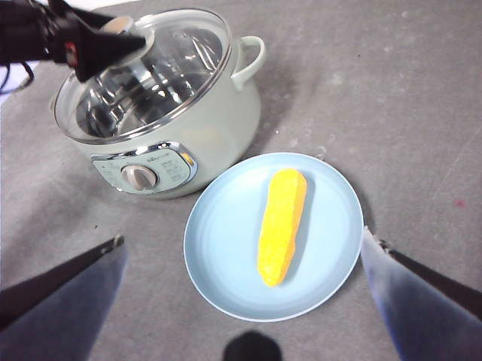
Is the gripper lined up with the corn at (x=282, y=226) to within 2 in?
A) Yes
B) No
B

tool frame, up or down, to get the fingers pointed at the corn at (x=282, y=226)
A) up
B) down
B

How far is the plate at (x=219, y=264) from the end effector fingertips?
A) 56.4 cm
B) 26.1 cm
B

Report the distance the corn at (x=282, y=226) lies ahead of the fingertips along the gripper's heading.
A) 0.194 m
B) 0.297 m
A

